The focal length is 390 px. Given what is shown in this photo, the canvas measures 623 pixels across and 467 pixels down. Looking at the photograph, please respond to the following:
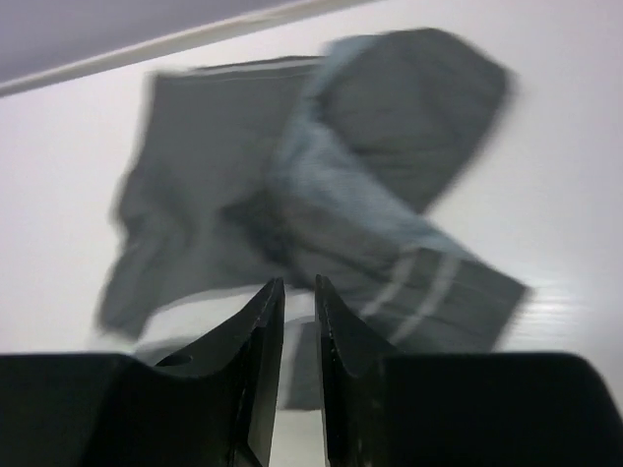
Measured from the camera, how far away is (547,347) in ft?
0.933

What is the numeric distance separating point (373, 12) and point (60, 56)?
1.469 ft

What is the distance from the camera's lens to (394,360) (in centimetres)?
3.4

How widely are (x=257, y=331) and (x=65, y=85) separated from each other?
627mm

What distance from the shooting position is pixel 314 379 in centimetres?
32.3

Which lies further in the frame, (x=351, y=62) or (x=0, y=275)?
(x=0, y=275)

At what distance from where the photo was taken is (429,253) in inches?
12.90

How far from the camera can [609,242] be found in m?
0.293

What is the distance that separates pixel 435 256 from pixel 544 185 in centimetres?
10.6

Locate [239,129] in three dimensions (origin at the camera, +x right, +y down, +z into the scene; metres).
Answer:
(-0.078, -0.114, 0.425)

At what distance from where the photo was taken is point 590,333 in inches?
11.03

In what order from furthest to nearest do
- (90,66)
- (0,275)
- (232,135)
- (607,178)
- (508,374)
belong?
(90,66), (0,275), (232,135), (607,178), (508,374)

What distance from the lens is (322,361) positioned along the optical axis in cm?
8.0

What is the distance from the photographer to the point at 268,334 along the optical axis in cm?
9.4

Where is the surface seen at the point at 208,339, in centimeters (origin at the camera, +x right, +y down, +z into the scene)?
(-2.4, 2.4, 8.9)

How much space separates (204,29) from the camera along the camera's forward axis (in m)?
0.490

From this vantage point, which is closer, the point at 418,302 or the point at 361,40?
the point at 418,302

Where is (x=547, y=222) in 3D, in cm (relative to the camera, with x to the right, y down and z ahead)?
(19.0, -0.9, 30.9)

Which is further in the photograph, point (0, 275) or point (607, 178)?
point (0, 275)

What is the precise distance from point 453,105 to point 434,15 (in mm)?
114

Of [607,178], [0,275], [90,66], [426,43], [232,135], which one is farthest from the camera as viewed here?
[90,66]

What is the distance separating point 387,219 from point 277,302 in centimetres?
24.3

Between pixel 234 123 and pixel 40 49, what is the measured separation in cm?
34.4
